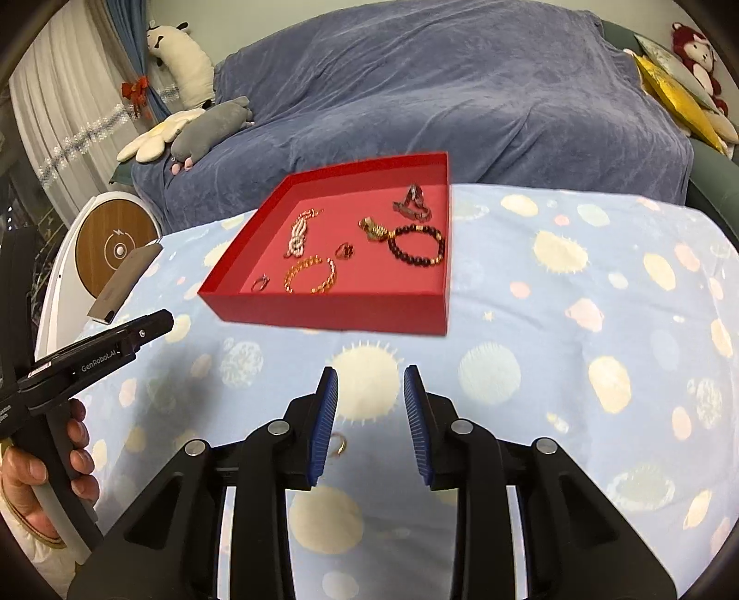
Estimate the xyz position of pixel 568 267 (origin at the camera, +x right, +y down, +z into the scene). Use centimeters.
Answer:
(19.2, -3.1, 22.4)

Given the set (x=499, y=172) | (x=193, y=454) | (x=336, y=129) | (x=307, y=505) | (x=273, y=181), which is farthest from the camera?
(x=273, y=181)

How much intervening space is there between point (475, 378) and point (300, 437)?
0.485 feet

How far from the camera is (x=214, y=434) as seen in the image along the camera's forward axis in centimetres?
19.9

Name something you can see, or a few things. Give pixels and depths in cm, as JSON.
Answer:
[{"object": "red tray", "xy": [332, 312], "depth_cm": 22.0}]

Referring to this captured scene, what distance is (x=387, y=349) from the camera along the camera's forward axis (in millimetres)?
220

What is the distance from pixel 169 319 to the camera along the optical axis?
18.4 centimetres

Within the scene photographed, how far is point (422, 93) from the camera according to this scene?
29.28 inches

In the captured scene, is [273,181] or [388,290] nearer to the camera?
[388,290]

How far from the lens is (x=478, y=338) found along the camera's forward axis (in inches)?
8.17

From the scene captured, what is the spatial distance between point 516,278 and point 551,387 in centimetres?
10.6

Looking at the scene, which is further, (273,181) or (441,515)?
(273,181)

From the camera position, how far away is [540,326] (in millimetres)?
197

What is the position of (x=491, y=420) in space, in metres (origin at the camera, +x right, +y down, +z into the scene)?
(0.081, 0.080, 0.165)

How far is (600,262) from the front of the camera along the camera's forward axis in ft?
0.709

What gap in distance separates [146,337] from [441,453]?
0.200 m

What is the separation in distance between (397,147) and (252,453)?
30.91 inches

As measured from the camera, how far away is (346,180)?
381 millimetres
